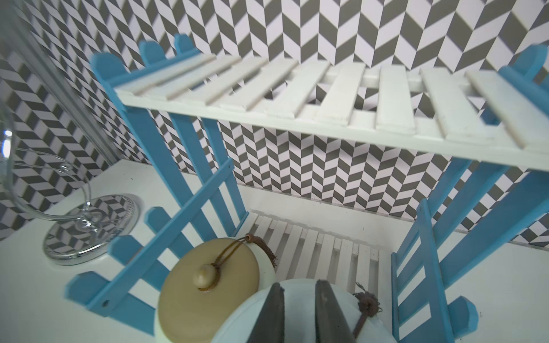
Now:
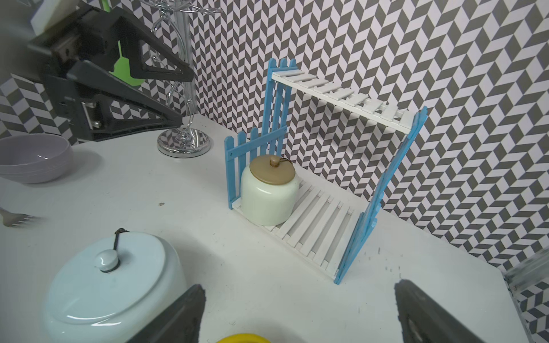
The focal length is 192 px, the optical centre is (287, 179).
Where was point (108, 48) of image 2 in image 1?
out of view
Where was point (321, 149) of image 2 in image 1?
[301, 163]
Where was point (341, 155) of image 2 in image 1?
[334, 164]
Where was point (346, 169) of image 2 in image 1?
[347, 180]
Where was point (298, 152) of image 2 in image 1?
[269, 174]
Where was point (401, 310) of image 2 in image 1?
on the gripper
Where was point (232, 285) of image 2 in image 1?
out of view
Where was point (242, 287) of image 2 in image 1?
out of view
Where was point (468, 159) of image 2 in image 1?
out of view
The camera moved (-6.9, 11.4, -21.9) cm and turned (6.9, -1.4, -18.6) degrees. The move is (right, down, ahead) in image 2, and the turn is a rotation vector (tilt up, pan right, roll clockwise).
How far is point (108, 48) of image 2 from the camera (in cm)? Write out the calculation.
In image 1: out of view, so can't triangulate
Depth ≈ 20.2 cm
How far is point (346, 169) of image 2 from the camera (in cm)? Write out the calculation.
In image 1: (347, 180)
Lens distortion: small
With the camera's turn undone = (347, 180) rotated by (-6.9, 1.4, 18.6) degrees = (346, 223)
Parallax in y = 223 − 169 = 54 px
Pixels from centre = 223 − 179 = 44 px
Depth = (focal length × move down − pixels from centre × move ahead) / parallax = (192 × 11.4 − 44 × (-21.9)) / 54 = (2188.8 − (-963.6)) / 54 = 3152.4 / 54 = 58.4 cm
